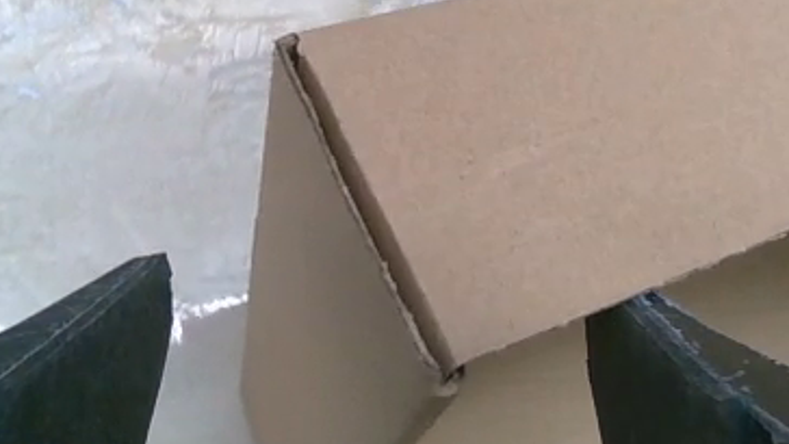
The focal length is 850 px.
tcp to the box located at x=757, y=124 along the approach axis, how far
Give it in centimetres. Looks like 2 cm.
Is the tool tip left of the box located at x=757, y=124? yes
